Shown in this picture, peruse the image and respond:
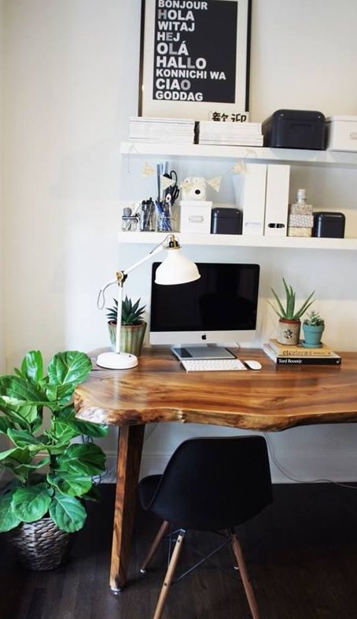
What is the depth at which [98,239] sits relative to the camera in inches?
104

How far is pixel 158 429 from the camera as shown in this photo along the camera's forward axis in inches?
111

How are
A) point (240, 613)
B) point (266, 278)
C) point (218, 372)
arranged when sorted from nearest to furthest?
1. point (240, 613)
2. point (218, 372)
3. point (266, 278)

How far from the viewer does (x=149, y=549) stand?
2.20 metres

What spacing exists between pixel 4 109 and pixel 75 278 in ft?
2.74

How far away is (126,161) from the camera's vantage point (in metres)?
2.57

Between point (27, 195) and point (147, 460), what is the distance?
1.47 metres

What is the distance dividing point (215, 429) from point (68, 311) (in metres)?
0.98

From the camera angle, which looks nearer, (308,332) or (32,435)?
(32,435)

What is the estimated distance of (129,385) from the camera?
208cm

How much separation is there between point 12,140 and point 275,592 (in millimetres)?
2239

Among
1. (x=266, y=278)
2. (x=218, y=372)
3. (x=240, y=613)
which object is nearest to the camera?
(x=240, y=613)

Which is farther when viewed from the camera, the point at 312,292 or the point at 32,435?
the point at 312,292

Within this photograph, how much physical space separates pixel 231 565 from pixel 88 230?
64.2 inches

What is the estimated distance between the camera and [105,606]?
6.41 feet

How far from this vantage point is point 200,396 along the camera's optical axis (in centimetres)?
197

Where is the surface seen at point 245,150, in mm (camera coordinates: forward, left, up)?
(2345, -292, 689)

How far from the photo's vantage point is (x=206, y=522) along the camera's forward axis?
1.70 m

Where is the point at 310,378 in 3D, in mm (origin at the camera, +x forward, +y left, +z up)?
(2286, -558, -293)

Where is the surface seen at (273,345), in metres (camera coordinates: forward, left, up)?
(2.60, -0.46, -0.17)

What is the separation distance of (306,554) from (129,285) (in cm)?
146

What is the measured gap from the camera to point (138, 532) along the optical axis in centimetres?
242

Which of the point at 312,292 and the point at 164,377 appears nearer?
the point at 164,377
